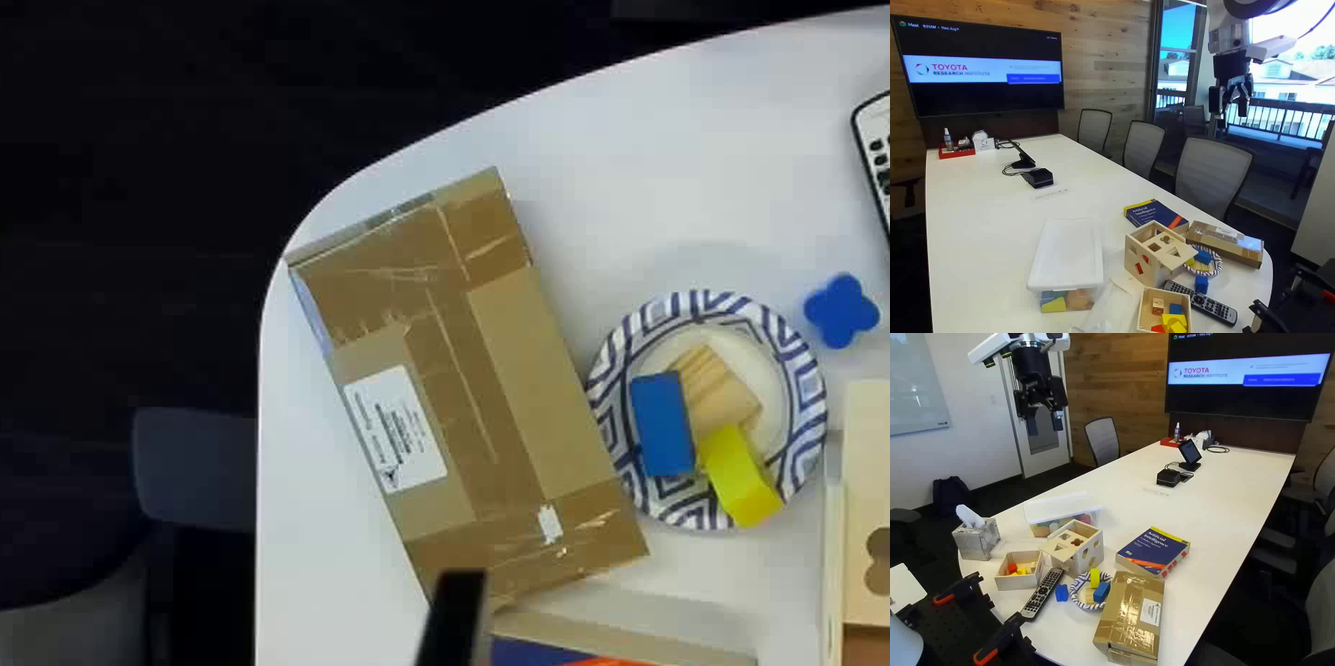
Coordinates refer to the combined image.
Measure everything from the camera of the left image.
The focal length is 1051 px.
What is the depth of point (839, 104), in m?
0.618
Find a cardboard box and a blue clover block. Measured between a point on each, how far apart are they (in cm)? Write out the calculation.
Cardboard box: pixel (490, 400), depth ≈ 64.0 cm
Blue clover block: pixel (843, 310), depth ≈ 60.7 cm
Gap in the image plane ≈ 21.2 cm
Depth gap = 64.0 - 60.7 = 3.3 cm
Straight-line distance = sqrt(gap in the image plane^2 + depth gap^2) = sqrt(21.2^2 + 3.3^2) = 21.5 cm
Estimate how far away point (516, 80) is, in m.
1.466
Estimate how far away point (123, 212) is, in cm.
165.0
